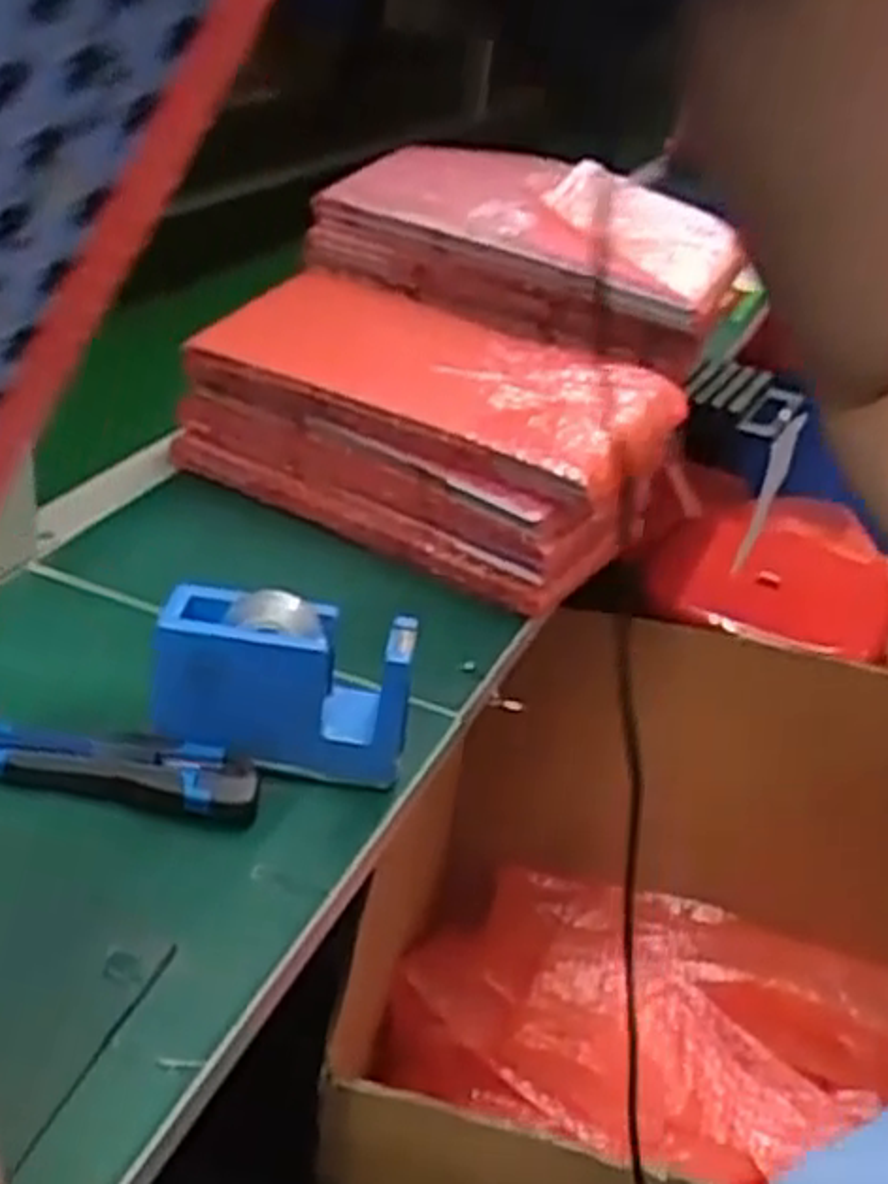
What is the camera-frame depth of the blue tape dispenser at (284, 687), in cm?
63.4
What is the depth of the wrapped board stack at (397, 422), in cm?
90.1
